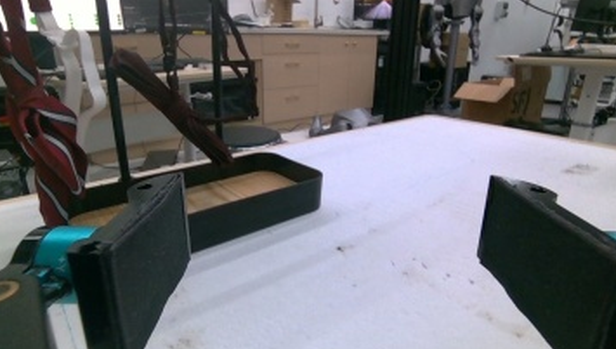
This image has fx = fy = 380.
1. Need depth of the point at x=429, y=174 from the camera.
approx. 0.42 m
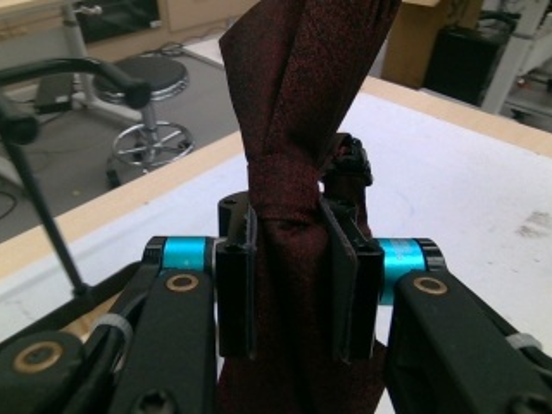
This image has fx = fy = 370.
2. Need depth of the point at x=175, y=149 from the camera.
approx. 1.47 m
